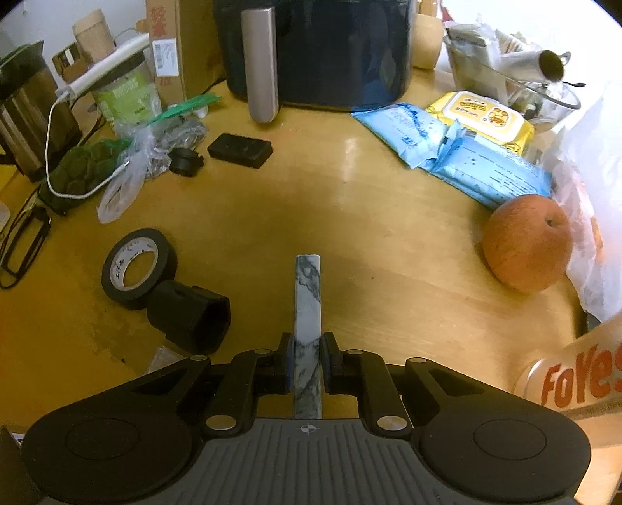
distance camera the black tape roll located at (138, 268)
[mm] Leave out the unit.
236
In terms of distance from the camera, by what margin does the surface at (390, 178) exceed the grey marble-patterned bar located at (308, 303) in mm? Leave out the unit.
126
The orange fruit located at (527, 243) and the dark air fryer located at (319, 51): which one is nearer to the camera?
orange fruit
